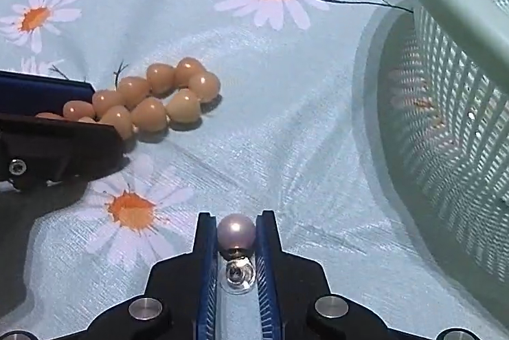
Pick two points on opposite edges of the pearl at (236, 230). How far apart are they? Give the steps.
True size ≈ 1.3 cm
Endpoints: (236, 213), (236, 257)
Size in the image = 257 − 213 = 44 px
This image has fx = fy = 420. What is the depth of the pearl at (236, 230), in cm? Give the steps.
Distance from the camera = focal length × true size / size in the image = 420 × 1.3 / 44 = 12.4 cm
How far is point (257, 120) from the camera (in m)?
0.150
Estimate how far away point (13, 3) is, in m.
0.225
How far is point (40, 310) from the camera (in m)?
0.108
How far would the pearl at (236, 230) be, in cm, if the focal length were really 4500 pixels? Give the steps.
Distance from the camera = focal length × true size / size in the image = 4500 × 1.3 / 44 = 133.0 cm
